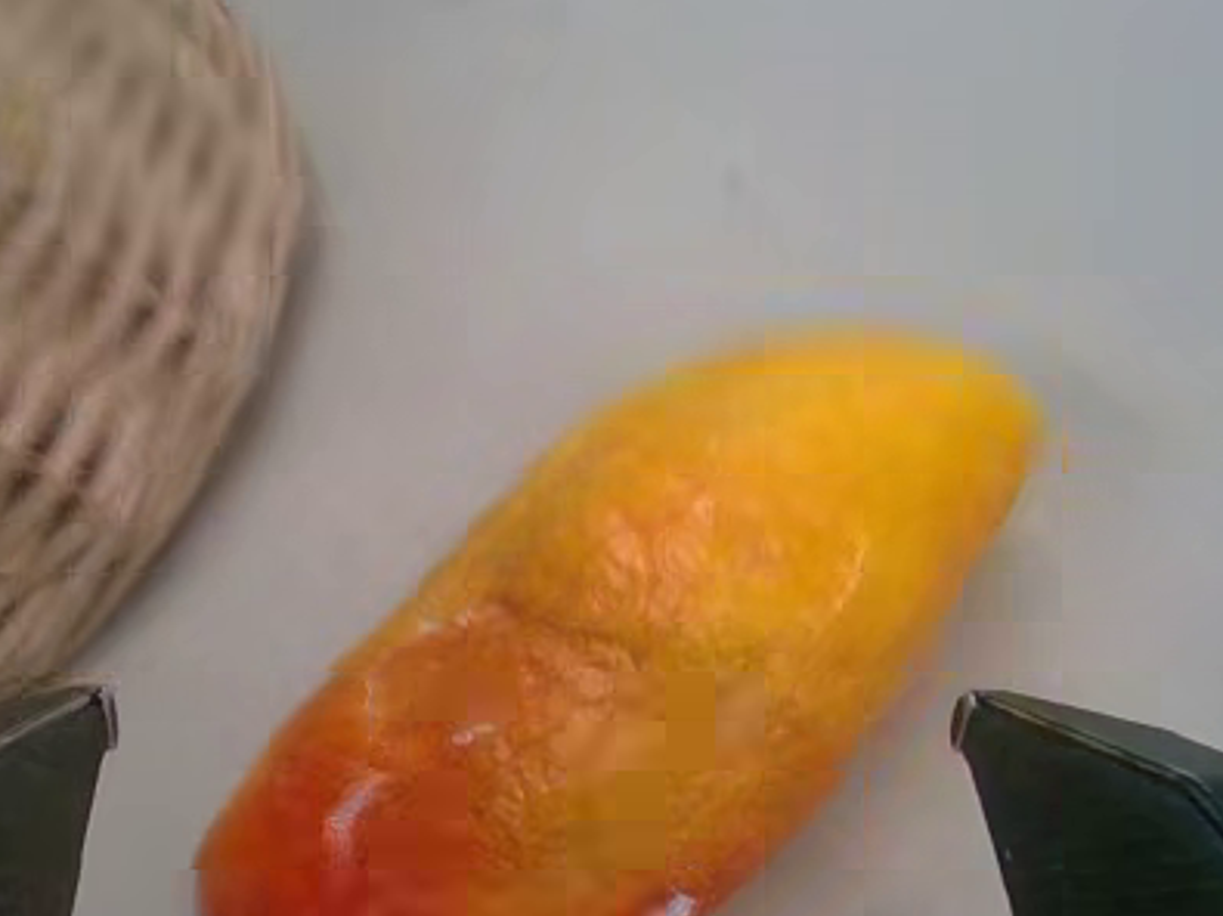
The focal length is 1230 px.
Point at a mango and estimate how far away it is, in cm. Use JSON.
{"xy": [623, 700], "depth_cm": 12.8}
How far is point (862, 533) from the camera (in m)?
0.129
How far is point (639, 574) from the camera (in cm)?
13.2
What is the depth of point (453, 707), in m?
0.135
